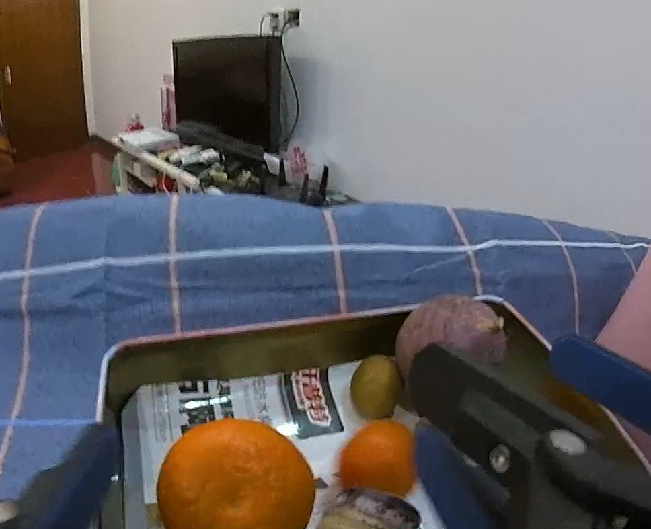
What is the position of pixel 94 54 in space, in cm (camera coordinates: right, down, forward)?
(-209.4, -211.8, 314.8)

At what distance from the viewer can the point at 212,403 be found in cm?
17.4

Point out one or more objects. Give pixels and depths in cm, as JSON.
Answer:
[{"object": "tin", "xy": [208, 342], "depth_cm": 16.3}, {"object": "big orange", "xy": [237, 492], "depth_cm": 9.0}]

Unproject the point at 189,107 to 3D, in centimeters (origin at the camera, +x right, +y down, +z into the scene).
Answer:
(-60.7, -75.0, 176.1)

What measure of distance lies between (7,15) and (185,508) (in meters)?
4.425

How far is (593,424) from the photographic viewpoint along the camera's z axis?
14.7 cm

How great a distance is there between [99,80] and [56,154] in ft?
2.830

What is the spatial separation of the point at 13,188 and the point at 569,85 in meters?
3.525

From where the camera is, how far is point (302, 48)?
1.382m

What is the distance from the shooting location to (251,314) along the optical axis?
0.696 ft

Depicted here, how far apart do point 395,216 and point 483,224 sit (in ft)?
0.212

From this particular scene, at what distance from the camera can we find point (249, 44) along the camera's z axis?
1.344m

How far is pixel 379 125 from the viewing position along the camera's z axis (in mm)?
1252

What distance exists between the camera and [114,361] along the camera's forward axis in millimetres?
144

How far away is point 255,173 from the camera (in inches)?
55.14

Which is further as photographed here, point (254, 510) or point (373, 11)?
point (373, 11)

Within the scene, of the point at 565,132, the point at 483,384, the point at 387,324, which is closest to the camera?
the point at 483,384
